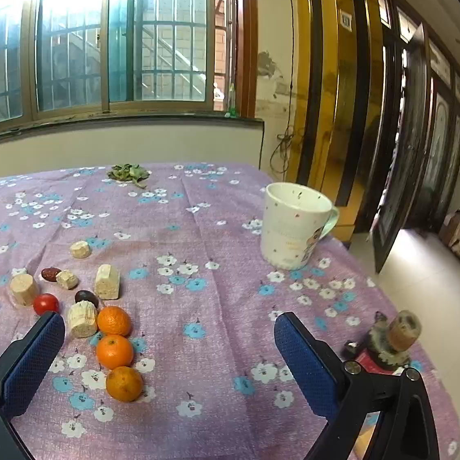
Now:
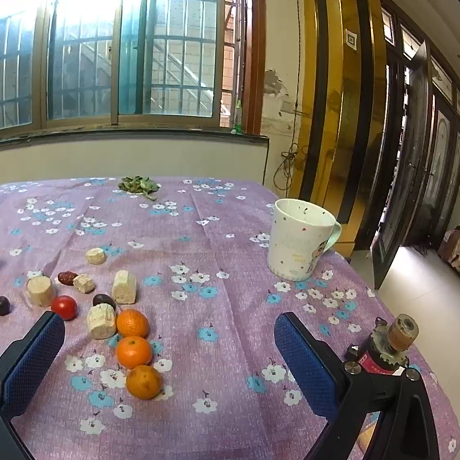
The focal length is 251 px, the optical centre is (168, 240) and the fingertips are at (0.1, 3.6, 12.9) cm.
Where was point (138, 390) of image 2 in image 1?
[116, 392]
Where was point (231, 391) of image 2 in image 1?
[216, 392]
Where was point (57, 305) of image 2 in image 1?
[39, 304]
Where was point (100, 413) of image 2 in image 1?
[81, 416]
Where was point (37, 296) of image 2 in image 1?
[20, 295]
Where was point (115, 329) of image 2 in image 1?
[96, 328]
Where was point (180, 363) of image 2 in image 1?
[163, 363]
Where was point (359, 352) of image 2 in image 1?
[357, 349]
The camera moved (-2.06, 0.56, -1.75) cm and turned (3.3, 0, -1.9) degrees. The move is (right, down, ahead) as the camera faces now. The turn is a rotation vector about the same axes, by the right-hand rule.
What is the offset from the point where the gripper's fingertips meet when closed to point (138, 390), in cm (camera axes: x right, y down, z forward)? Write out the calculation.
Same point in image 1: (116, 392)
Lens distortion: too large to triangulate
Estimated depth ~ 18.4 cm
Right of the camera ~ -2.5 cm
Down from the camera ~ 12.7 cm
Offset = (right, down, depth) - fingertips = (-2.5, 12.7, 18.4) - (0.1, 3.6, 12.9) = (-2.6, 9.1, 5.5) cm
Between the fingers? no
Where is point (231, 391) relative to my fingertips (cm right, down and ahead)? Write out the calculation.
Same point in image 1: (216, 392)
Lens distortion: significant, but it mostly cancels in the depth
Without the rotation = (216, 392) rotated by (-3.3, 0, 1.9) degrees = (212, 414)
Shift in y = 414 - 391 = 23 px
Pixels from centre = 414 - 240 = 174 px
Depth = (focal length * move down - pixels from centre * move ahead) / shift = (251 * 0.56 - 174 * (-1.75)) / 23 = (140.56 - (-304.5)) / 23 = 445.06 / 23 = 19.4 cm
Right of the camera ~ 5.7 cm
Down from the camera ~ 13.8 cm
Offset = (right, down, depth) - fingertips = (5.7, 13.8, 19.4) - (0.1, 3.6, 12.9) = (5.6, 10.2, 6.5) cm
Between the fingers? no
